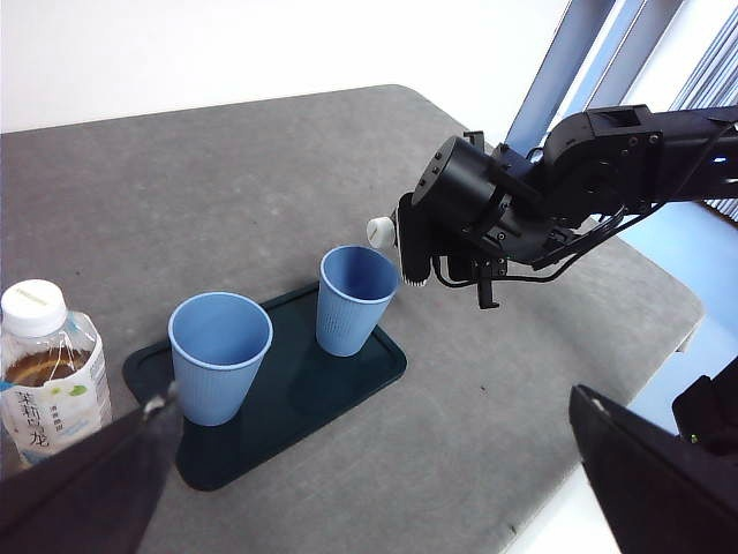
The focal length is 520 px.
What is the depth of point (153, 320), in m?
0.567
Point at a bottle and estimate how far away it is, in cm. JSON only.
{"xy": [58, 397], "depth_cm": 31.5}
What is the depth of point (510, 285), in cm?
78.8
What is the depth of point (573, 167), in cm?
37.0
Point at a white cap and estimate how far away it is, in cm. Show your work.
Pixel: (35, 308)
Opposite edges: (31, 279), (36, 336)
Span in the image = √((36 - 31)² + (336 - 279)²) = 57 px
Actual span ≈ 3.2 cm
Depth = focal length × actual span / span in the image = 520 × 3.2 / 57 = 29.2 cm
